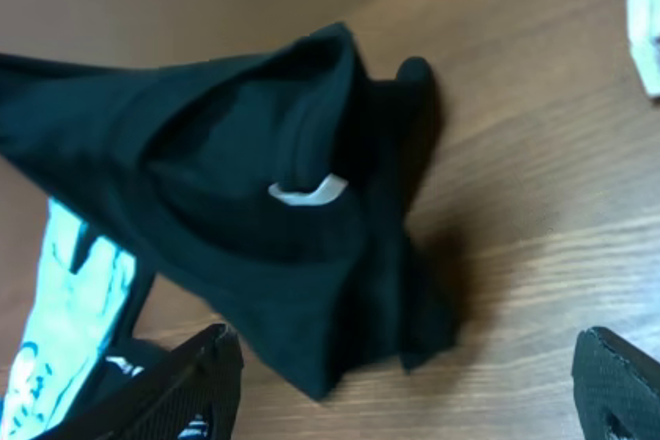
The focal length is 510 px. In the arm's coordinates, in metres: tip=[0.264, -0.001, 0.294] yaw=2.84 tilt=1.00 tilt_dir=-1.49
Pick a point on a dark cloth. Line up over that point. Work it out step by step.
Dark cloth: pixel (161, 145)
Going straight down, the gripper lands at: (643, 401)
Offset right in the image ≈ -0.165 m
Offset up in the image ≈ 0.108 m
Image right, in the arm's axes = (cos(yaw), sin(yaw)) = (cos(2.84), sin(2.84)) = (-0.955, 0.297)
Image up, in the arm's axes = (-sin(yaw), cos(yaw)) = (-0.297, -0.955)
Move = offset right × image right + offset up × image up = -0.165 × (-0.955, 0.297) + 0.108 × (-0.297, -0.955) = (0.125, -0.152) m
Target = tip + move = (0.264, -0.001) + (0.125, -0.152) = (0.389, -0.153) m
Distance to move = √(0.125² + (-0.152)²) = 0.197 m
Lined up before moving (within 0.02 m)? 0.197 ≥ 0.02, so no
